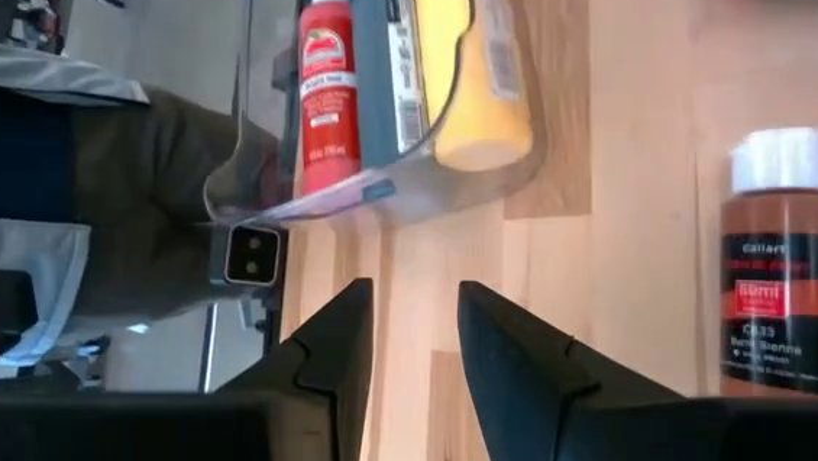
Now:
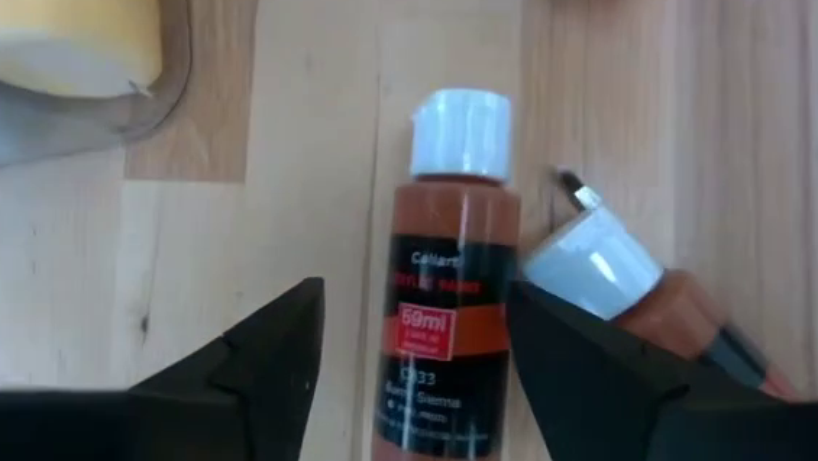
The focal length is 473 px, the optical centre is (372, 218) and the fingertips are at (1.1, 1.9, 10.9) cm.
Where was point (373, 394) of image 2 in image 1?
[718, 347]
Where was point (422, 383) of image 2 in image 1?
[763, 335]
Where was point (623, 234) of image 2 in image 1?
out of view
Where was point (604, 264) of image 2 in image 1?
out of view
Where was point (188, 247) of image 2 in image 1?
[553, 260]
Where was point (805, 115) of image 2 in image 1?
out of view
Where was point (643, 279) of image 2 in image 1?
out of view
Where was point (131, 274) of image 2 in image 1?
[513, 282]
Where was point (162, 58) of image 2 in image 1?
[532, 140]
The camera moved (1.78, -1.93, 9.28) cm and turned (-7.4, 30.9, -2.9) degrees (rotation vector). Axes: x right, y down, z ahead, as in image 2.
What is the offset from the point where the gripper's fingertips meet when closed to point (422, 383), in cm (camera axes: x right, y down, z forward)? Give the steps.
In image 1: (763, 335)
Lens distortion: small
Corrected for the turn = (763, 335) rotated by (7.4, -30.9, 2.9) degrees = (437, 262)
Disparity in y = 262 - 383 = -121 px
Pixels from centre = 262 - 218 = 44 px
Depth = (focal length × move down - pixels from centre × move ahead) / disparity = (473 × (-1.93) - 44 × 9.28) / (-121) = (-912.89 - 408.32) / (-121) = -1321.21 / (-121) = 10.9 cm
Right of the camera = (x - centre x) × depth / focal length = (422 - 372) × 10.9 / 473 = 1.2 cm
Down from the camera = (y - centre y) × depth / focal length = (383 - 218) × 10.9 / 473 = 3.8 cm
Offset = (right, down, depth) - fingertips = (1.2, 3.8, 10.9) - (1.1, 1.9, 10.9) = (0.1, 1.9, 0.0) cm
Is that point where the fingertips would close? no
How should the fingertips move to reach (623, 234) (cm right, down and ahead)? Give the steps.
In image 1: out of view, so can't triangulate
Depth ≈ 11.2 cm
Right of the camera = (x - centre x) × depth / focal length = (623 - 372) × 11.2 / 473 = 5.9 cm
Down from the camera = (y - centre y) × depth / focal length = (234 - 218) × 11.2 / 473 = 0.4 cm
Offset = (right, down, depth) - fingertips = (5.9, 0.4, 11.2) - (1.1, 1.9, 10.9) = (4.8, -1.5, 0.3) cm
Is that point where the fingertips would close? maybe
